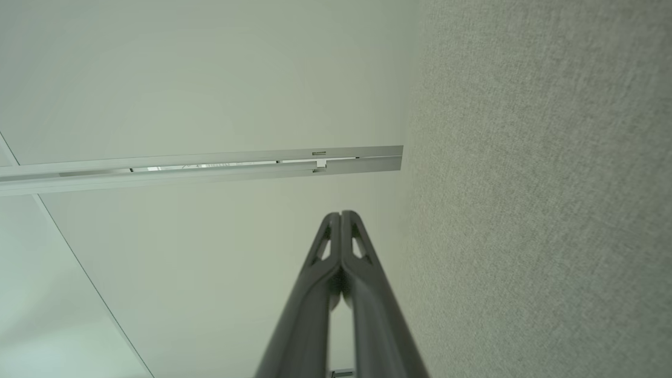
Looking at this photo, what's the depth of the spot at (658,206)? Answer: About 11.1 cm.
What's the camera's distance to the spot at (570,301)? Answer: About 15.2 cm.
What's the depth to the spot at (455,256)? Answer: About 26.9 cm.
